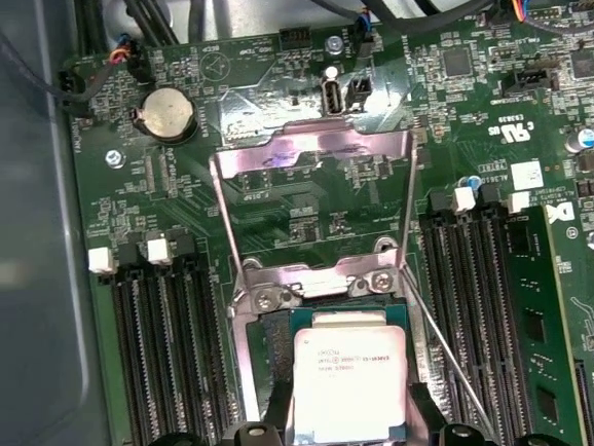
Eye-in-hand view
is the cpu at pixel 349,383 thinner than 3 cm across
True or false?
False.
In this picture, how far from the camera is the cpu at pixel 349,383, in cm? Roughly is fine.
The camera is 15 cm from the cpu at pixel 349,383.
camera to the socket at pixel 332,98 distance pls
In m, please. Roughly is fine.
It's 0.16 m away.
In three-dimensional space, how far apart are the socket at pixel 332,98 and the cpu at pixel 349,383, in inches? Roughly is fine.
My estimate is 4 in.
